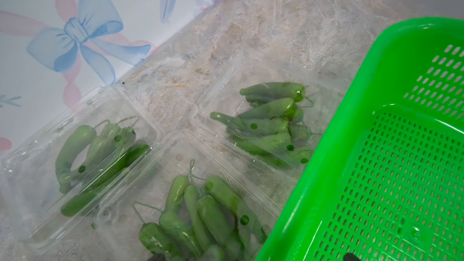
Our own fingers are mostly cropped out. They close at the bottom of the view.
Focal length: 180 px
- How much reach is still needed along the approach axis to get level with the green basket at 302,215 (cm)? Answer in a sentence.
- Only counting the approach direction, the green basket at 302,215 is forward of the fingertip plane by 4 centimeters.
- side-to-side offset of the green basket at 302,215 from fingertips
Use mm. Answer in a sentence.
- To be in line with the green basket at 302,215, the fingertips should slide 37 millimeters to the right.
